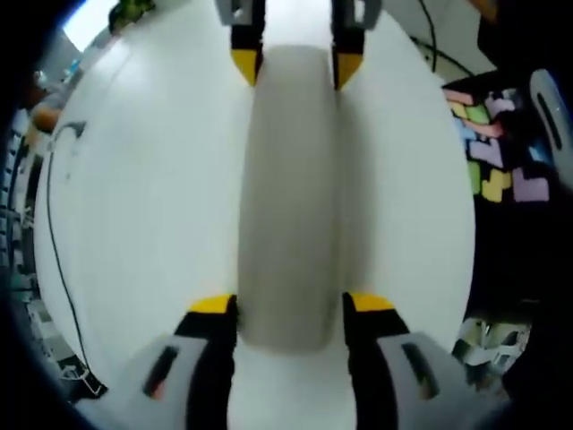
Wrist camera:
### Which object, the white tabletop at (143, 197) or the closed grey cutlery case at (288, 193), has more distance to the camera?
white tabletop

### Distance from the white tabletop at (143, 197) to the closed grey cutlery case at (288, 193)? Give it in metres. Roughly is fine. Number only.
0.13

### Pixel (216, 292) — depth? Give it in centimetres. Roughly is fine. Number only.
12

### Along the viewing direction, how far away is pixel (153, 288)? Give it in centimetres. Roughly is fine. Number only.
12

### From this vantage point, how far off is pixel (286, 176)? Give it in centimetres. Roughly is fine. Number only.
9

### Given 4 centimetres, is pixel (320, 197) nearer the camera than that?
no

